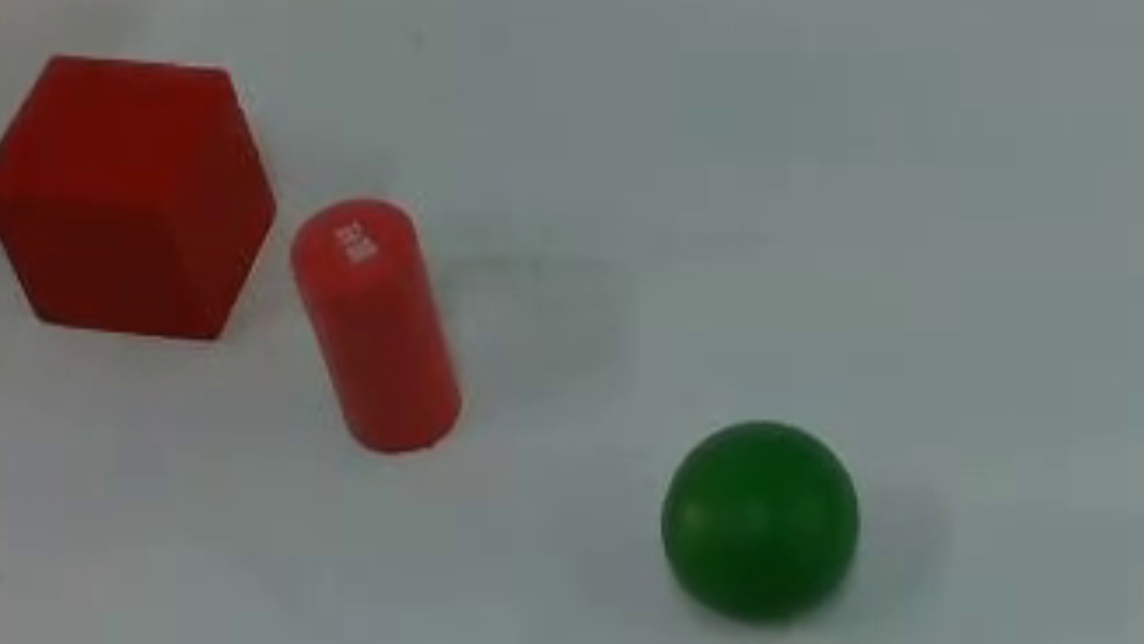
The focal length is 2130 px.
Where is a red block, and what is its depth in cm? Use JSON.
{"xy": [124, 187], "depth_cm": 50.8}
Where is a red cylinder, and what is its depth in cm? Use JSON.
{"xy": [358, 257], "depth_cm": 47.3}
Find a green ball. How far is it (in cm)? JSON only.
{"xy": [760, 509], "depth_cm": 45.3}
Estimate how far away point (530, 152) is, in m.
0.585
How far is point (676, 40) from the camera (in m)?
0.612
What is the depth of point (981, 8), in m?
0.614
